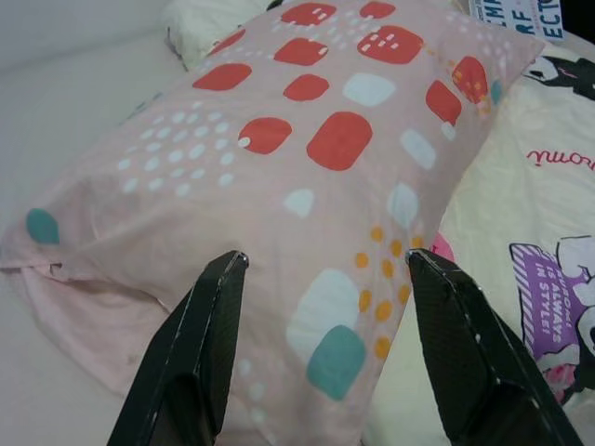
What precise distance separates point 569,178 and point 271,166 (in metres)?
0.410

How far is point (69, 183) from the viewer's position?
1.235ft

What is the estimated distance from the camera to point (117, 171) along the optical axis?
0.354 metres

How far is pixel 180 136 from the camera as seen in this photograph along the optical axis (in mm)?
363

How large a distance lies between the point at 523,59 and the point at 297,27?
1.211 ft

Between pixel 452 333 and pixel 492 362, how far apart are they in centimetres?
1.4

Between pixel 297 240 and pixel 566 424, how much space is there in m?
0.242

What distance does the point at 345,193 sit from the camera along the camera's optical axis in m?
0.320

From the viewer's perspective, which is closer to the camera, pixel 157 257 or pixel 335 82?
pixel 157 257

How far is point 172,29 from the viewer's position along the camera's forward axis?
0.738 meters

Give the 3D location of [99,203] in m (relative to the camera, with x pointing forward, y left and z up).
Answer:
(0.354, 0.192, 0.018)

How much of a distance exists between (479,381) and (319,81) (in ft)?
1.213

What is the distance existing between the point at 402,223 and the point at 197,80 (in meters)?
0.278

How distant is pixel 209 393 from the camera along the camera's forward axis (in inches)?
2.94

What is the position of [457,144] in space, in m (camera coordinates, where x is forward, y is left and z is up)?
(0.420, -0.174, 0.087)

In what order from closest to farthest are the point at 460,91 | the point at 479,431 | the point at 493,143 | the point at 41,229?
the point at 479,431 < the point at 41,229 < the point at 460,91 < the point at 493,143

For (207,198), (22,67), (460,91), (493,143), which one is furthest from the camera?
(22,67)

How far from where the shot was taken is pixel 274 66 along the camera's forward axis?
1.361 feet

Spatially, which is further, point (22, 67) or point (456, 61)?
point (22, 67)

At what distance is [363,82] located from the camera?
0.397 meters

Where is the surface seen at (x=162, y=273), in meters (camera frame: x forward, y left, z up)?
(0.328, 0.122, -0.044)

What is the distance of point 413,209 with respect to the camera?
0.341 metres

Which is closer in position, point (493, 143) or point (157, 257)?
point (157, 257)
